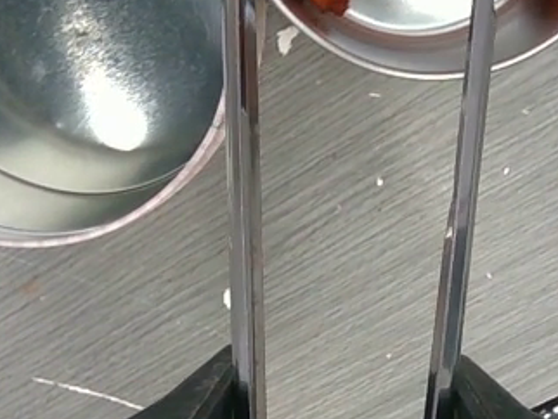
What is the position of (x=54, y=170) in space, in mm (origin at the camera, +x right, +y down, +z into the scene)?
(-84, -14, 270)

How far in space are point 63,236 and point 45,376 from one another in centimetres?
11.4

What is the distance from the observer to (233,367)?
0.426 ft

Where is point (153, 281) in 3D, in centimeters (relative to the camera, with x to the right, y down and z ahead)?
(-5.1, 3.0, 28.7)

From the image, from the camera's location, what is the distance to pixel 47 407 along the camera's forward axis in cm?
31.0

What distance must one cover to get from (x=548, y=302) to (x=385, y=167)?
9.2 cm

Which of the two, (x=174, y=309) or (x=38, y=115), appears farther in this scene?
(x=174, y=309)

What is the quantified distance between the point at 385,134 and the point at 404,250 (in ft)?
0.158

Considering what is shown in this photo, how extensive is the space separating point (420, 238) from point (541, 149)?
58mm

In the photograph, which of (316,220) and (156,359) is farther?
(156,359)

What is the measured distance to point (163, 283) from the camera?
11.30 inches

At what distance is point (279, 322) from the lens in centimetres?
28.8

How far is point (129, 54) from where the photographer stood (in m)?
0.260

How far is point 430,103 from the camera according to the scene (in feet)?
0.839

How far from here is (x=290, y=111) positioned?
0.857ft

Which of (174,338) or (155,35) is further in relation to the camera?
(174,338)

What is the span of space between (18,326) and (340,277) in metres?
0.139

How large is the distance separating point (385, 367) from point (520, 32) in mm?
153

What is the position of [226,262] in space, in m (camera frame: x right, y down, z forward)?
(-0.021, 0.022, 0.281)

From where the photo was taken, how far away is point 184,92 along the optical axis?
262mm

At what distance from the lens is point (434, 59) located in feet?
0.690
